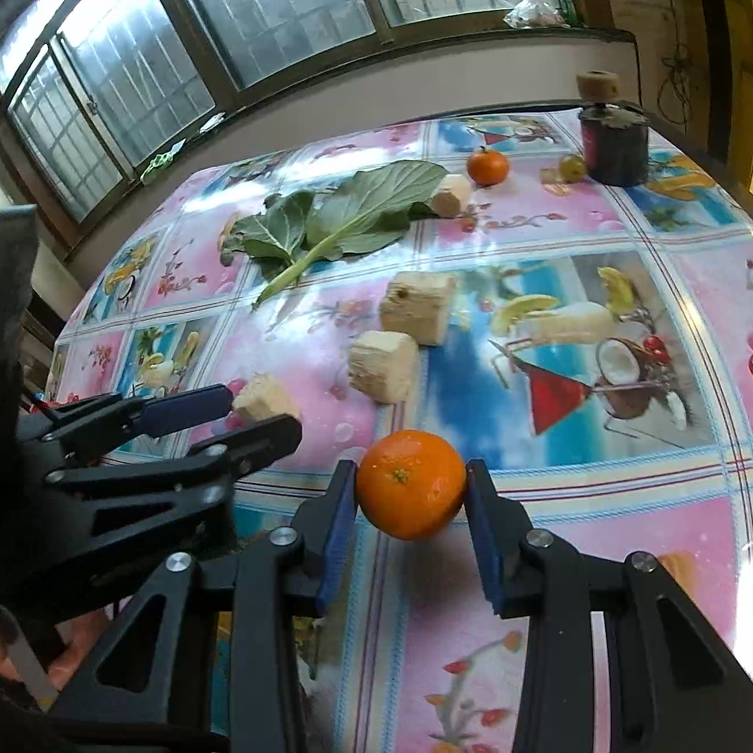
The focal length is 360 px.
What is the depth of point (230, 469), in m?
0.10
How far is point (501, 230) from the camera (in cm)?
20.6
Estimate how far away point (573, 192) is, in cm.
21.2
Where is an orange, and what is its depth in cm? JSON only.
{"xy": [410, 484], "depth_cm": 9.7}
